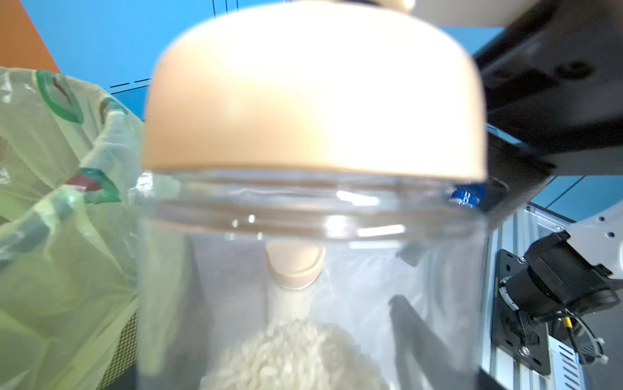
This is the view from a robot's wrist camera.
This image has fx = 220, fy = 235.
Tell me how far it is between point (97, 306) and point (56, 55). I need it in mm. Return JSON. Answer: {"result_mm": 476}
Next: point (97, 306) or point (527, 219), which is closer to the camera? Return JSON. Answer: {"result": "point (97, 306)"}
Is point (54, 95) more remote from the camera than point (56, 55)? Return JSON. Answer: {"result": false}
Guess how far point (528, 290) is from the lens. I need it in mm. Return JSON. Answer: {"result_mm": 342}
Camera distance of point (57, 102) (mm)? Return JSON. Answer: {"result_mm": 179}
